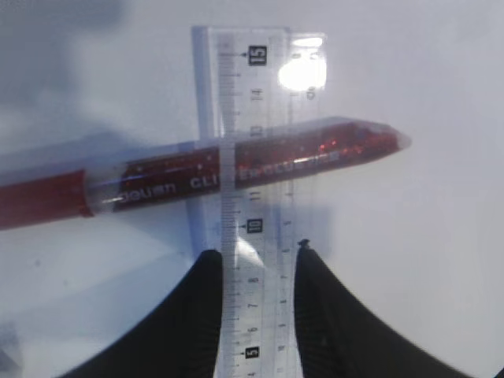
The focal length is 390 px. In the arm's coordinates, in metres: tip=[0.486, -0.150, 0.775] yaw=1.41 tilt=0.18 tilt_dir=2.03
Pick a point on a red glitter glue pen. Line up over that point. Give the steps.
Red glitter glue pen: pixel (237, 168)
Where the gripper would land: (256, 266)
Offset right in the picture ≈ -0.007 m
Offset up in the picture ≈ 0.034 m
Picture right, in the arm's axes = (cos(yaw), sin(yaw)) = (cos(1.41), sin(1.41)) = (0.160, 0.987)
Picture up, in the arm's axes = (-sin(yaw), cos(yaw)) = (-0.987, 0.160)
Move = offset right × picture right + offset up × picture up = -0.007 × (0.160, 0.987) + 0.034 × (-0.987, 0.160) = (-0.035, -0.001) m
New position = tip + move = (0.486, -0.150) + (-0.035, -0.001) = (0.451, -0.151) m
Distance to move = √((-0.035)² + (-0.001)²) = 0.035 m
Lined up before the move (within 0.02 m)? 0.035 ≥ 0.02, so no
